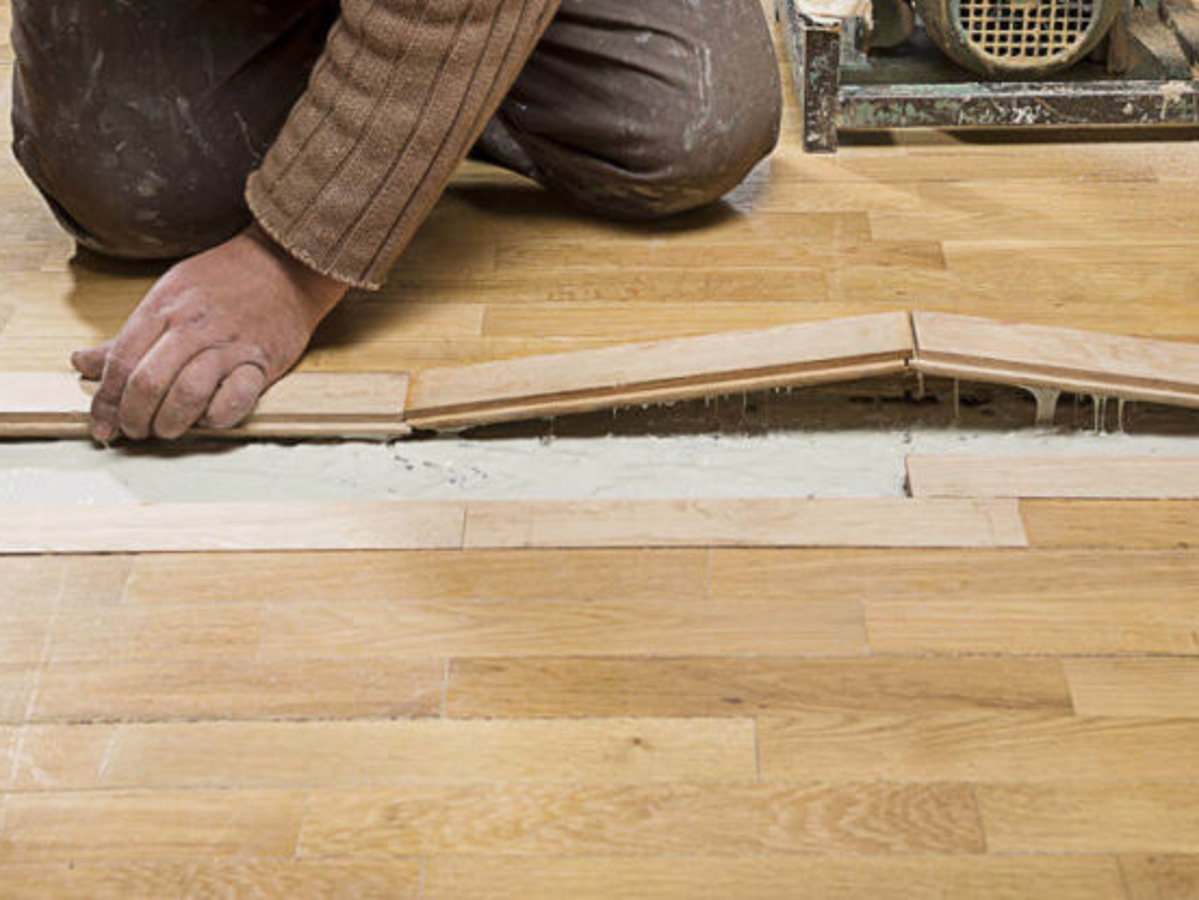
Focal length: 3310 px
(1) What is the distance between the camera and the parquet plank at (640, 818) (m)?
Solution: 1.919 metres.
